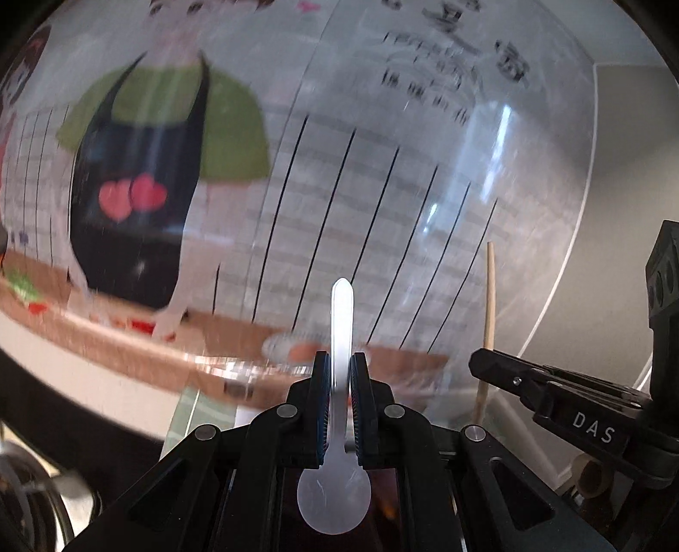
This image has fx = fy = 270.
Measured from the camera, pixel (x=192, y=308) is 22.9 cm away.
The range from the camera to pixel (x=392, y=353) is 28.6 cm.
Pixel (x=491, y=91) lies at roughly 19.2 cm from the camera.
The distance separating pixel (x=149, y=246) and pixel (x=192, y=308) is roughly 7.5 cm.
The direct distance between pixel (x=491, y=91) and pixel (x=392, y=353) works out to 31.4 cm.
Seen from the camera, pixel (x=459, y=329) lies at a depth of 29.1 cm.
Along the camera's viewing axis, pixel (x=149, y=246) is 20.0 cm out.
